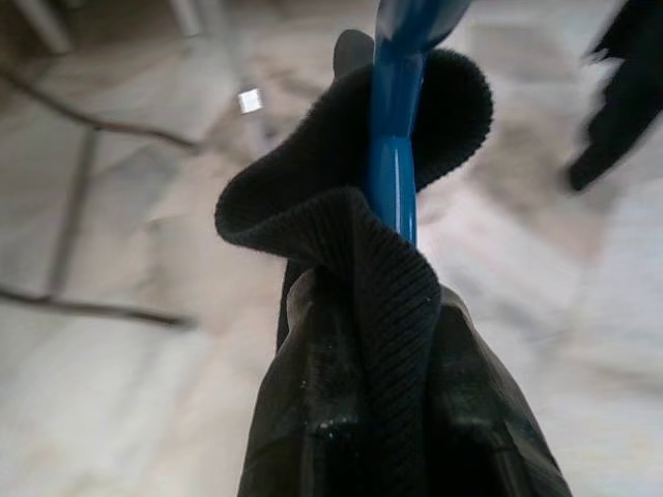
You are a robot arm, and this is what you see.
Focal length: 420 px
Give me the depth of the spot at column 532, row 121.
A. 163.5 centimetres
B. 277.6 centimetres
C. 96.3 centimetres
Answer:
C. 96.3 centimetres
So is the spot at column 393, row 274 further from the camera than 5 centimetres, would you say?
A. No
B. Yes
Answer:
B. Yes
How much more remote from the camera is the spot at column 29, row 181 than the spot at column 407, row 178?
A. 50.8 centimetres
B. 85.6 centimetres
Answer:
B. 85.6 centimetres
